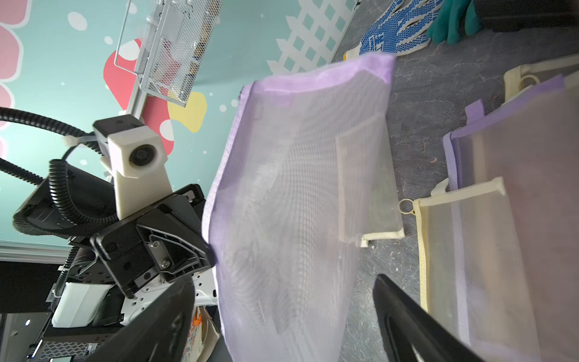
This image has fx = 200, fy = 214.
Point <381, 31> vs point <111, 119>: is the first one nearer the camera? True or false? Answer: False.
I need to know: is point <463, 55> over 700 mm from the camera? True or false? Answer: False.
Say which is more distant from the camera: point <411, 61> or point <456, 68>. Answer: point <411, 61>
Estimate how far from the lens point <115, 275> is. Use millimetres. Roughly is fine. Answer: 172
